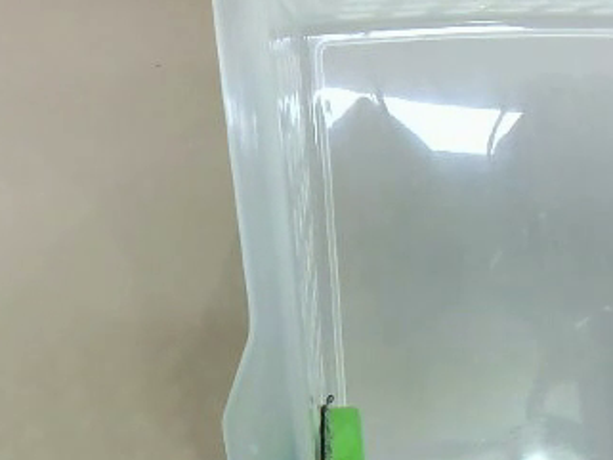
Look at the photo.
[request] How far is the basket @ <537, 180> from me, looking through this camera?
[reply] 0.183m
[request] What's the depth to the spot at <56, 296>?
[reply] 0.200m
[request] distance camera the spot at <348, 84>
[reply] 0.178m
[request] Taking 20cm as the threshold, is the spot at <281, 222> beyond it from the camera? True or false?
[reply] false
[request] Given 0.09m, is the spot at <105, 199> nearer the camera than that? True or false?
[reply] false
